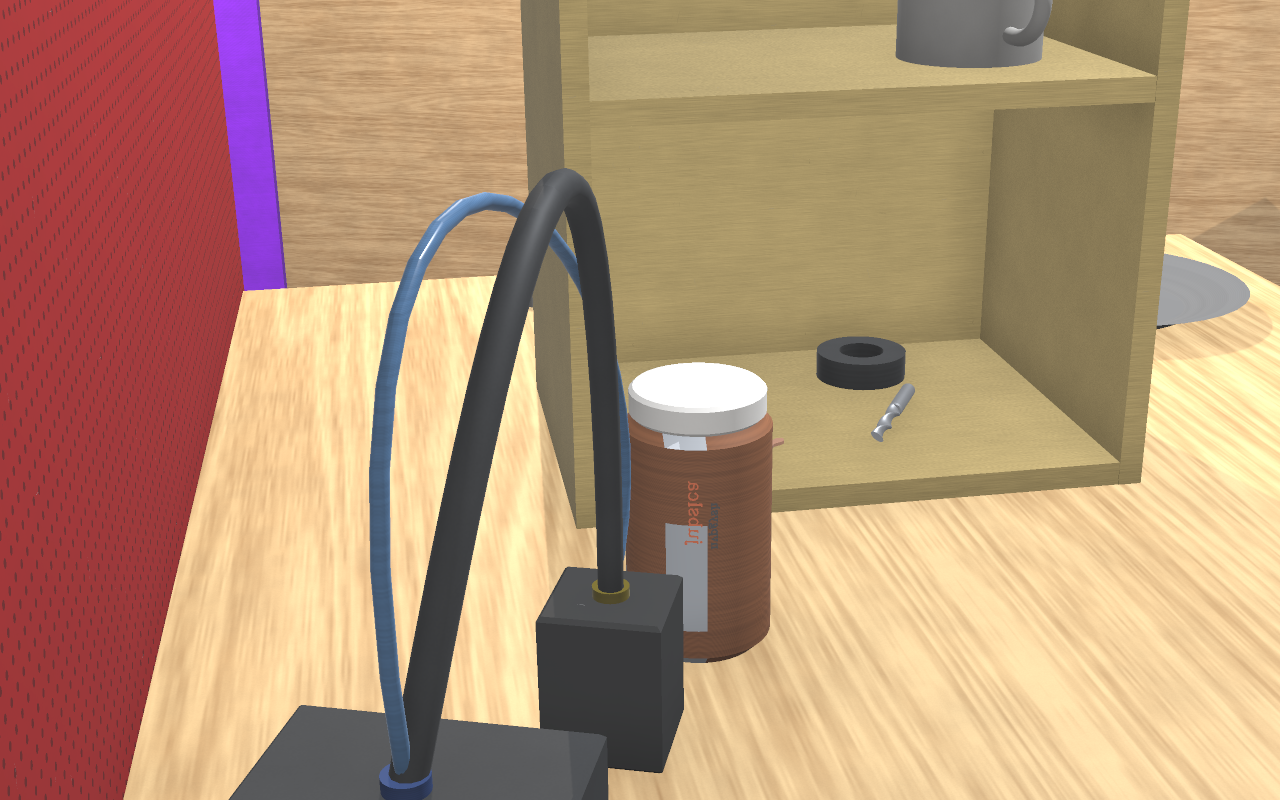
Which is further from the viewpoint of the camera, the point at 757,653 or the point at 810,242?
the point at 810,242

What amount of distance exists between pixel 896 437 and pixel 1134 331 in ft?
0.55

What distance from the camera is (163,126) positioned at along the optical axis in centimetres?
99.9

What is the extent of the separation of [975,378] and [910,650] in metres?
0.38

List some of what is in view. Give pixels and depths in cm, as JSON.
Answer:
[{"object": "jar", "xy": [704, 499], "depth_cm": 77.5}]

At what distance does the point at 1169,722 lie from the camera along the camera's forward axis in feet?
2.48

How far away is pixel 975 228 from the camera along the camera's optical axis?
120.7cm

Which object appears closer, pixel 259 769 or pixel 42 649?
pixel 259 769

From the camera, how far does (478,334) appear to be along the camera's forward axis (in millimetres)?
1316

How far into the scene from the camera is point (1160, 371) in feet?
3.96

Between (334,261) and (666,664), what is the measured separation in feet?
10.16

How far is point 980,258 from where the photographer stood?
121.6cm

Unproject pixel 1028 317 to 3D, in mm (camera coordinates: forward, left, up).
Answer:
(1139, -275, 58)

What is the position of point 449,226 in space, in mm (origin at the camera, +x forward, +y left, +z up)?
(450, 53, 49)

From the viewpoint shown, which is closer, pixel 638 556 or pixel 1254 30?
pixel 638 556

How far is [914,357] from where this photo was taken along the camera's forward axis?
1.20m

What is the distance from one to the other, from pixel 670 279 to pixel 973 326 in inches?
9.50

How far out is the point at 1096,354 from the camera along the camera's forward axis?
1.03 m
